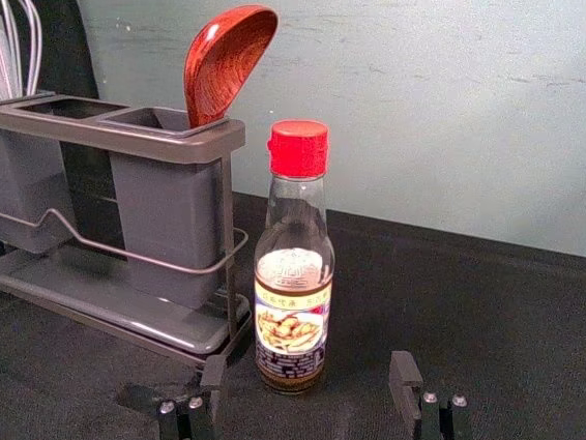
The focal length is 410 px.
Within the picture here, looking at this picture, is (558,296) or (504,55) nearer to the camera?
(558,296)

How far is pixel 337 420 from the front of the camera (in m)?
0.265

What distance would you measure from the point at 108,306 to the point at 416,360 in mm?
245

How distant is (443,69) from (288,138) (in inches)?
23.23

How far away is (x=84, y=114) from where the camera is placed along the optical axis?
0.955 feet

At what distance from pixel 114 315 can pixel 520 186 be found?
2.285ft

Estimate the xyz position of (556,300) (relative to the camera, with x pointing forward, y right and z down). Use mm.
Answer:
(379, 242, 74)

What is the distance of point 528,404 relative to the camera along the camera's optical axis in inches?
11.24

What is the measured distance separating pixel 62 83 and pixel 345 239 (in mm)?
757

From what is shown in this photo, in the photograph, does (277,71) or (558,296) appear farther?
(277,71)

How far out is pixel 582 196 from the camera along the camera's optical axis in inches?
27.72

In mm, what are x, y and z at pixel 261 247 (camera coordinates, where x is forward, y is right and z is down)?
(236, -18, 16)

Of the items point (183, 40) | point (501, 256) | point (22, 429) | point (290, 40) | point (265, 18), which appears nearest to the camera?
point (265, 18)

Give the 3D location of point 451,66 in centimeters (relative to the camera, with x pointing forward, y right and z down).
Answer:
(67.8, 26.3, -25.5)

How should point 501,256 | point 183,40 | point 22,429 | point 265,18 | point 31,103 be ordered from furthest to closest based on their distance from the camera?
point 183,40 > point 501,256 > point 31,103 > point 22,429 > point 265,18

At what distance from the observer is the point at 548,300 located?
1.241 ft

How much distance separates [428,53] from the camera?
0.680 meters

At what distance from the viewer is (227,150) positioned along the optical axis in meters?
0.236

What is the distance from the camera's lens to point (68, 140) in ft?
0.790

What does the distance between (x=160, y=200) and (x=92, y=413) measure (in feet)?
0.469

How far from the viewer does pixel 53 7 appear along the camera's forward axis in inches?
31.22

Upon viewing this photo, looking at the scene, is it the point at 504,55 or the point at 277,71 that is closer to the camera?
the point at 504,55

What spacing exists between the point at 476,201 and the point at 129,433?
2.302 ft
